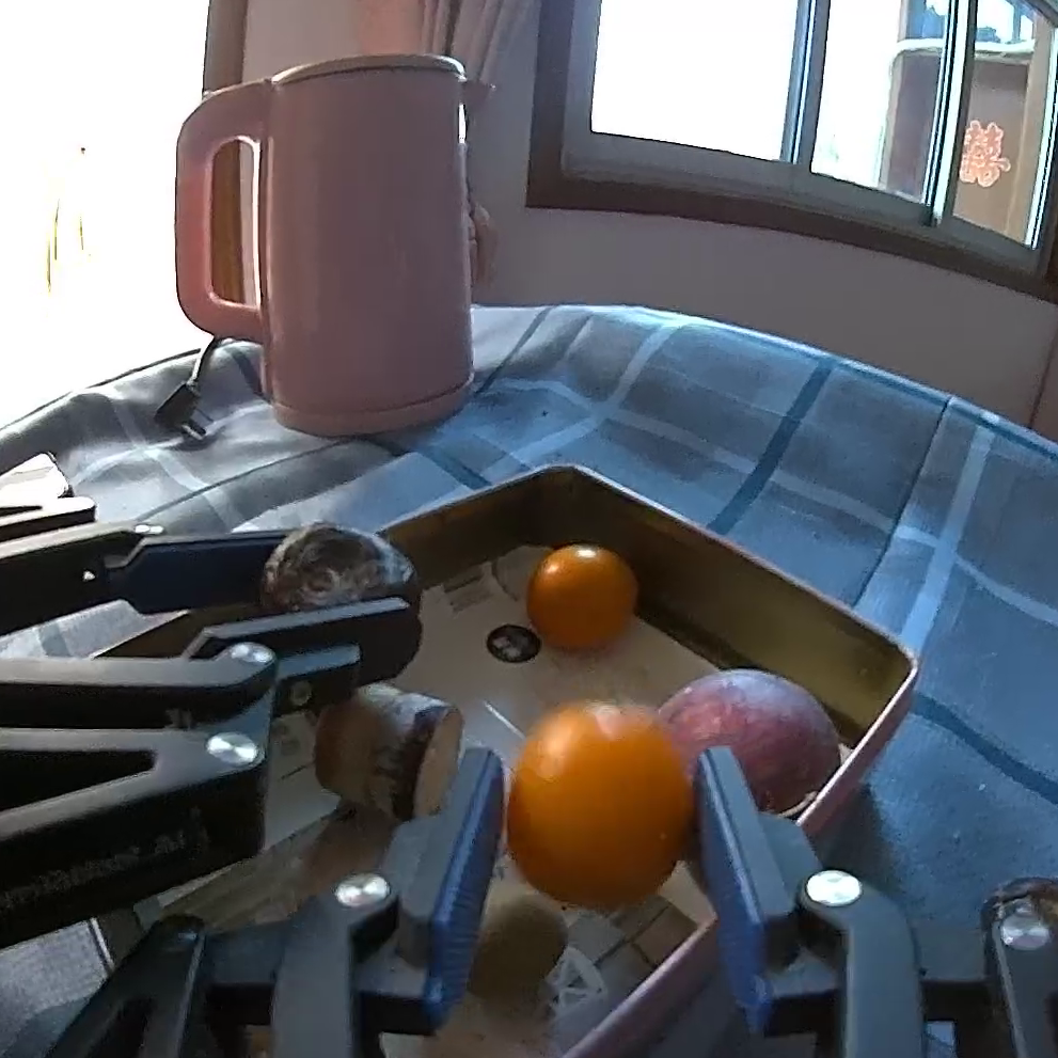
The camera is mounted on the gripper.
To set a block down between the pink kettle at (359, 315) and the orange at (602, 802) in the image, which side of the orange at (602, 802) should it go on, right or left?
Left.
Were this image turned on its side clockwise, would the pink kettle at (359, 315) be shown above or below the orange at (602, 802)?
Above.
If this were one lens of a stereo pair, which would show the larger disparity between left and right images: the orange at (602, 802) or the pink kettle at (359, 315)?
The orange.
Would an on-camera flash light the orange at (602, 802) less strongly than the pink kettle at (359, 315)?
No.
